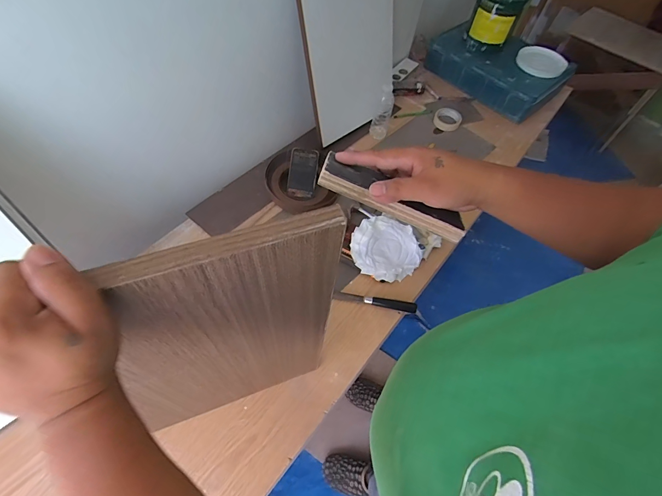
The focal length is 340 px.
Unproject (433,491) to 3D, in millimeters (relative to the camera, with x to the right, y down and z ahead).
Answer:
(76, 181, 253)

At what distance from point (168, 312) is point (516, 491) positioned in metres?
0.280

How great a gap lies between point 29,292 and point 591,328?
1.154 feet

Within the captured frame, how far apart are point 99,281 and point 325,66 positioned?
4.607 feet

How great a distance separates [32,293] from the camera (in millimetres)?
216

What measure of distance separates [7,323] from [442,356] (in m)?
0.321

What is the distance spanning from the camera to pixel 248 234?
0.899 ft

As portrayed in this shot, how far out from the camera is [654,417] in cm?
15.9

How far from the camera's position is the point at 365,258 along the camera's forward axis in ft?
2.903

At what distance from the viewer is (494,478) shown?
7.90 inches

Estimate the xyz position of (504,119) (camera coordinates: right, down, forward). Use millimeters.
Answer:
(654, -483, 1283)

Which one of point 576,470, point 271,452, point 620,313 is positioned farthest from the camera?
point 271,452

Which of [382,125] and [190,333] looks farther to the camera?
[382,125]

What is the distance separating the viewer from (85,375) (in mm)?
226

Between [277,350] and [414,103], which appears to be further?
[414,103]

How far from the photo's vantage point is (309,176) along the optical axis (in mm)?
1016

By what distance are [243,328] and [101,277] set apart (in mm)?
183

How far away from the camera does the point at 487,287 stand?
151.5 cm

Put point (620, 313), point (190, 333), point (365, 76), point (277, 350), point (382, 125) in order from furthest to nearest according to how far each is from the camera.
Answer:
point (365, 76) → point (382, 125) → point (277, 350) → point (190, 333) → point (620, 313)

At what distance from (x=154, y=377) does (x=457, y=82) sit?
57.60 inches

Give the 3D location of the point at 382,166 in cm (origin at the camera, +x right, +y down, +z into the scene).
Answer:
(5.8, -9.1, 38.1)

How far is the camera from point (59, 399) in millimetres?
221

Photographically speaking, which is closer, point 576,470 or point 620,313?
point 576,470
